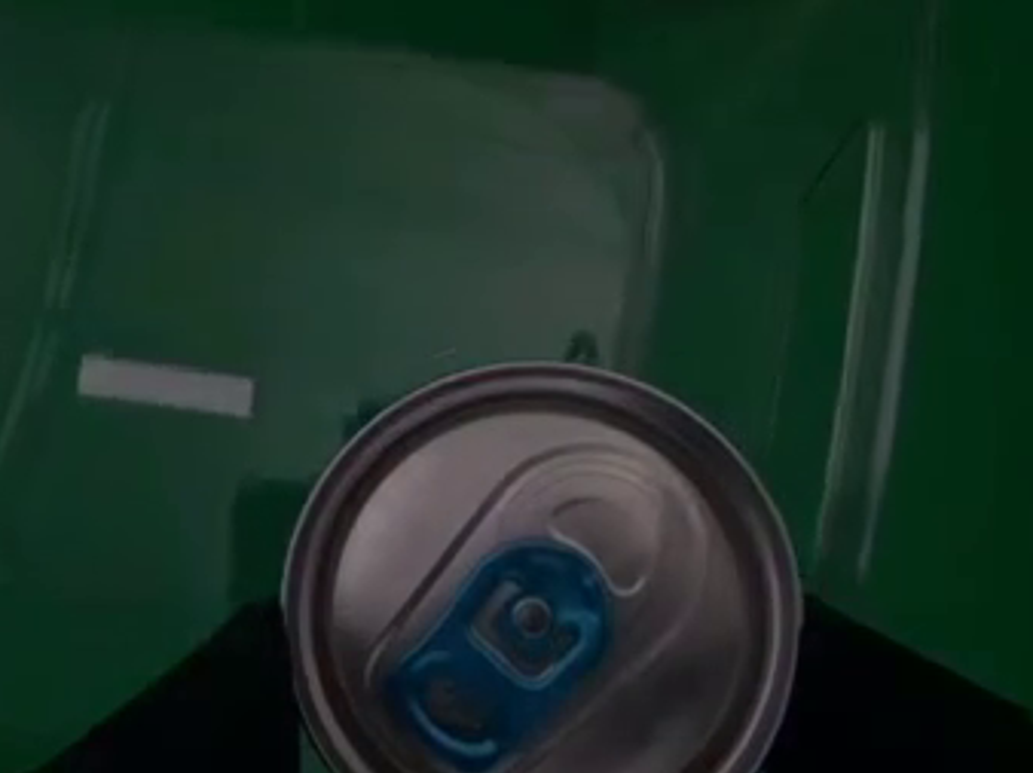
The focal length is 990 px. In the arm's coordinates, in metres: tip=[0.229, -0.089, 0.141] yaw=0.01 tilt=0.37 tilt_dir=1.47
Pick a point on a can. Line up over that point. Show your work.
Can: pixel (545, 588)
Spot straight below the gripper: (505, 648)
Gap right in the image ≈ 0.000 m
Gap up in the image ≈ 0.009 m
Image right, in the arm's axes = (cos(yaw), sin(yaw)) = (cos(0.01), sin(0.01)) = (1.000, 0.010)
Image up, in the arm's axes = (-sin(yaw), cos(yaw)) = (-0.010, 1.000)
Move = gap right × image right + gap up × image up = 0.000 × (1.000, 0.010) + 0.009 × (-0.010, 1.000) = (0.000, 0.009) m
Goal = tip + move = (0.229, -0.089) + (0.000, 0.009) = (0.229, -0.080) m
Length of the move = √(0.000² + 0.009²) = 0.009 m
Lined up before moving (within 0.02 m)? 0.009 < 0.02, so yes
